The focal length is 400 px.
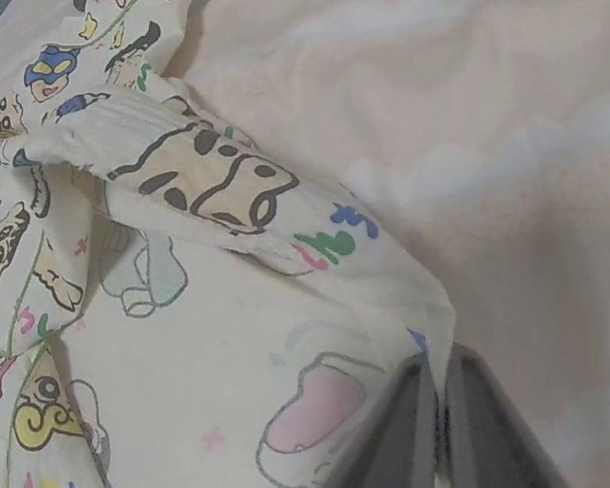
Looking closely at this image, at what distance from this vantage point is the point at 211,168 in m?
0.100

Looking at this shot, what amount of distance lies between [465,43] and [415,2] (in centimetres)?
3.5

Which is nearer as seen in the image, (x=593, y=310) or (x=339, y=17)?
(x=593, y=310)

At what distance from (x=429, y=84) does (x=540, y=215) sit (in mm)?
59

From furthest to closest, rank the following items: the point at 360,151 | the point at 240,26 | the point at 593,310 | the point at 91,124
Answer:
the point at 240,26
the point at 360,151
the point at 91,124
the point at 593,310

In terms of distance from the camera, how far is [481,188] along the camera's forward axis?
0.103 meters

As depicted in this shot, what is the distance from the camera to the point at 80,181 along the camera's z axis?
0.441ft

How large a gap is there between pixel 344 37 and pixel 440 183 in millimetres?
79

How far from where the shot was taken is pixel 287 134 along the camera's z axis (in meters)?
0.143

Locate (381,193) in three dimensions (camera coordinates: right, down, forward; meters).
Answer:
(0.022, -0.015, 0.119)

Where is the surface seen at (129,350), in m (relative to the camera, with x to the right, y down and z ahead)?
(-0.057, 0.035, 0.134)

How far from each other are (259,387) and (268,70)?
0.117 metres

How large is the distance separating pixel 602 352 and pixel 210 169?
0.336ft

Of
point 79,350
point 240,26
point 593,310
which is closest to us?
point 593,310

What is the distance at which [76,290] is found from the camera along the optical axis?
145mm

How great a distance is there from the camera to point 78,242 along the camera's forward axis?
139 millimetres

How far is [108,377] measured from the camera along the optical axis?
143mm

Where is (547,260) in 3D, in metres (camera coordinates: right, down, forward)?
(0.059, 0.006, 0.089)

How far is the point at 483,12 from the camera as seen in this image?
122 mm

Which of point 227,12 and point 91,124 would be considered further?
point 227,12

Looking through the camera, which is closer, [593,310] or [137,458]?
[593,310]

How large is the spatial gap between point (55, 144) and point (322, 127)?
82 millimetres

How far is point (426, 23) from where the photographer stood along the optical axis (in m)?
0.133
